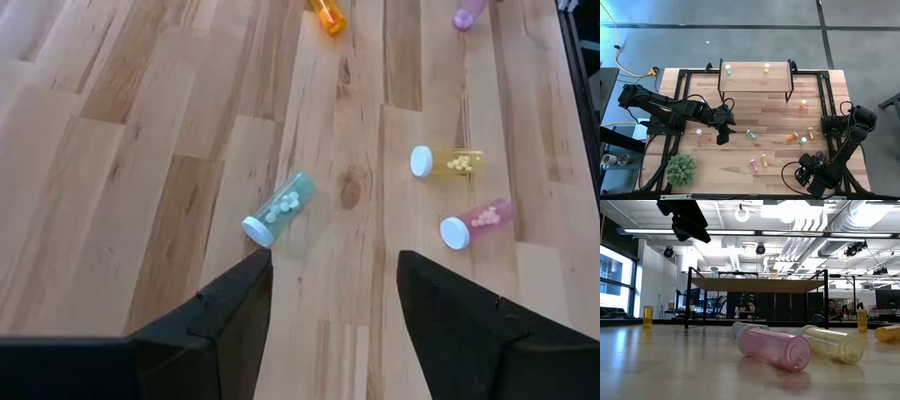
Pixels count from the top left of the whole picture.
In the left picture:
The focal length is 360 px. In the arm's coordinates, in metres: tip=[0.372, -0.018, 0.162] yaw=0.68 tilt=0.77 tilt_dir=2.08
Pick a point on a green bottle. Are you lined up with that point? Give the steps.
Green bottle: at (279, 210)
Where the gripper would land if lowered vertically: (288, 322)
Error right in the image ≈ -0.009 m
Error up in the image ≈ 0.082 m
Image right, in the arm's axes = (cos(yaw), sin(yaw)) = (cos(0.68), sin(0.68)) = (0.778, 0.629)
Image up, in the arm's axes = (-sin(yaw), cos(yaw)) = (-0.629, 0.778)
Move = error right × image right + error up × image up = -0.009 × (0.778, 0.629) + 0.082 × (-0.629, 0.778) = (-0.059, 0.058) m
Target = tip + move = (0.372, -0.018) + (-0.059, 0.058) = (0.313, 0.040) m
Length of the move = √((-0.059)² + 0.058²) = 0.083 m
Lined up (within 0.02 m)? 0.083 ≥ 0.02, so no
